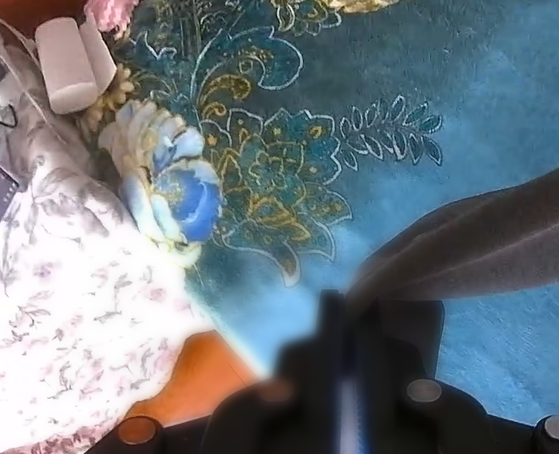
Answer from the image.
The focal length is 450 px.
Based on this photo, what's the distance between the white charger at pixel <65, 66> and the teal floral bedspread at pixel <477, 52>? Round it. Roughly 47 centimeters in a straight line.
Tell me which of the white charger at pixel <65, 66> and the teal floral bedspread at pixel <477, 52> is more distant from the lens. That's the white charger.
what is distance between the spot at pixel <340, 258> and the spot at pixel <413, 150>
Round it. The distance is about 12 centimeters.
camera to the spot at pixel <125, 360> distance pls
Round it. That's 62 centimeters.
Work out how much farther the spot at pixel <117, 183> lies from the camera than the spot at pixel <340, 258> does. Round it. Around 10 centimeters, I think.
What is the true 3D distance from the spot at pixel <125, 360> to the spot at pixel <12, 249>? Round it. It's about 26 centimeters.
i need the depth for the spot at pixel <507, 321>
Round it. Looks like 33 centimeters.
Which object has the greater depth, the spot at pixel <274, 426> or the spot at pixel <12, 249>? The spot at pixel <12, 249> is farther.
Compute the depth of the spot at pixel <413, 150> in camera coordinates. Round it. Somewhere near 38 centimeters.
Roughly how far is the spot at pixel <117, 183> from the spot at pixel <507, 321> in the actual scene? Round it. About 42 centimeters apart.
